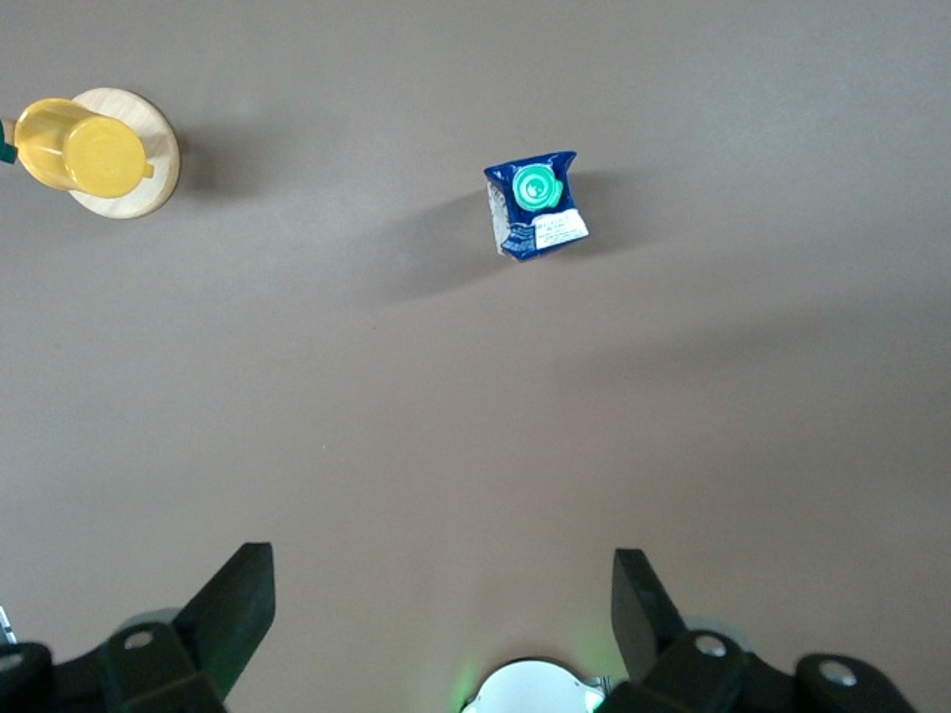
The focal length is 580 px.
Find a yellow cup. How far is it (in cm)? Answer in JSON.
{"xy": [75, 149], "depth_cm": 45.4}
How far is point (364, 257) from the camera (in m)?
0.627
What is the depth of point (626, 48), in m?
0.574
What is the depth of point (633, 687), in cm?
8.7
